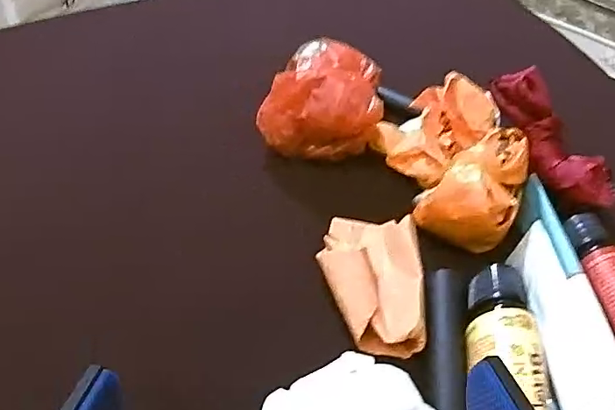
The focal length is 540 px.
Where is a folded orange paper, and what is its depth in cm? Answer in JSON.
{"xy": [374, 285], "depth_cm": 16.8}
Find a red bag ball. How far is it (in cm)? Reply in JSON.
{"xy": [321, 101], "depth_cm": 21.0}
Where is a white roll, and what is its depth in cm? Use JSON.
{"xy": [576, 337], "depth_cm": 14.5}
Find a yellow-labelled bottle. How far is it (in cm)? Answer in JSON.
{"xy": [505, 337], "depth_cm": 14.4}
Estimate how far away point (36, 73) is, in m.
0.317
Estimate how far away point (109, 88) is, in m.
0.294
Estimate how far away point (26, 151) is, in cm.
25.1
